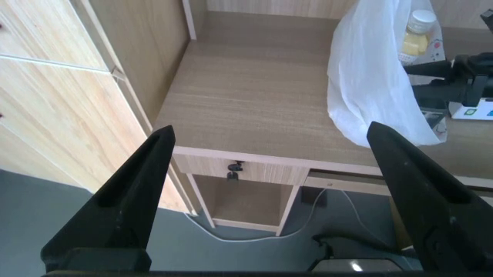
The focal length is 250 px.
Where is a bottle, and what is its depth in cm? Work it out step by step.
Position in the image: (424, 18)
Edges: (405, 34), (427, 41)
Apparent size = sqrt((427 - 405)^2 + (41 - 34)^2) = 23 px
True size: about 3.7 cm
Distance from the camera = focal length * true size / apparent size = 250 * 3.7 / 23 = 40.2 cm
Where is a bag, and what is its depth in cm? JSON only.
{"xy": [370, 95], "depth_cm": 40.0}
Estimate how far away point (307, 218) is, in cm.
108.8
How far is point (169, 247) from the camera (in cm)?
103.6
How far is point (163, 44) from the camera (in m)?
0.534
